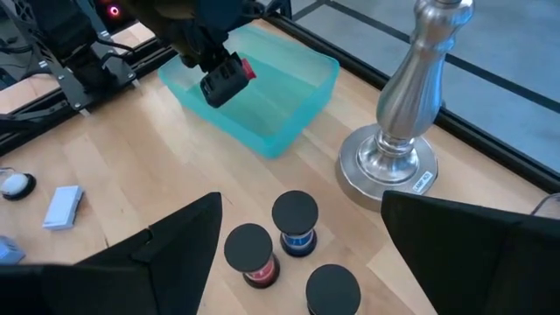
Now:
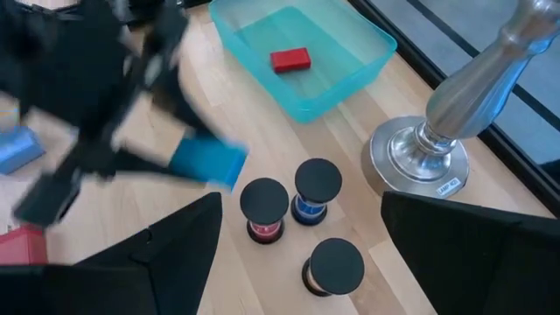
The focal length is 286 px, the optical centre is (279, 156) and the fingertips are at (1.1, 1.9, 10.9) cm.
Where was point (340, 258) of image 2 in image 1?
[334, 284]
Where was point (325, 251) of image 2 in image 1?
[318, 281]
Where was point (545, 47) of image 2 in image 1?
[452, 44]
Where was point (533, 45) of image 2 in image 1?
[440, 47]
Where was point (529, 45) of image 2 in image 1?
[437, 46]
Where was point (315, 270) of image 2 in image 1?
[312, 303]
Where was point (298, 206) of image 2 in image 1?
[287, 241]
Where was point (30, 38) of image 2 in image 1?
out of view
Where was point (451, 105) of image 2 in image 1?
[396, 109]
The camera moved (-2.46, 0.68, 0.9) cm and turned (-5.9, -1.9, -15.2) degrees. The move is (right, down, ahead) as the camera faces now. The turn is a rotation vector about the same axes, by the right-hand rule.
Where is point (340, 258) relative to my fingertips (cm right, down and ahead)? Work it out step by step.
Match in image 1: (334, 284)
Lens distortion: small
Corrected for the turn = (334, 284) rotated by (5.9, 1.9, 15.2) degrees = (311, 262)
Disparity in x = 311 − 340 = -29 px
Pixels from centre = 311 − 279 = 32 px
Depth = (focal length × move right − pixels from centre × move ahead) / disparity = (286 × (-2.46) − 32 × 0.9) / (-29) = (-703.56 − 28.8) / (-29) = -732.36 / (-29) = 25.3 cm
Right of the camera = (x − centre x) × depth / focal length = (340 − 279) × 25.3 / 286 = 5.4 cm
Down from the camera = (y − centre y) × depth / focal length = (258 − 156) × 25.3 / 286 = 9.0 cm
Offset = (right, down, depth) − fingertips = (5.4, 9.0, 25.3) − (1.1, 1.9, 10.9) = (4.3, 7.1, 14.4) cm
Between the fingers? no
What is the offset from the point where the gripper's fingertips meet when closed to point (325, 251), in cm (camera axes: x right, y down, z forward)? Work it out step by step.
Match in image 1: (318, 281)
Lens distortion: small
Corrected for the turn = (318, 281) rotated by (5.9, 1.9, 15.2) degrees = (297, 255)
Disparity in x = 297 − 325 = -28 px
Pixels from centre = 297 − 279 = 18 px
Depth = (focal length × move right − pixels from centre × move ahead) / disparity = (286 × (-2.46) − 18 × 0.9) / (-28) = (-703.56 − 16.2) / (-28) = -719.76 / (-28) = 25.7 cm
Right of the camera = (x − centre x) × depth / focal length = (325 − 279) × 25.7 / 286 = 4.1 cm
Down from the camera = (y − centre y) × depth / focal length = (251 − 156) × 25.7 / 286 = 8.5 cm
Offset = (right, down, depth) − fingertips = (4.1, 8.5, 25.7) − (1.1, 1.9, 10.9) = (3.0, 6.6, 14.8) cm
Between the fingers? no
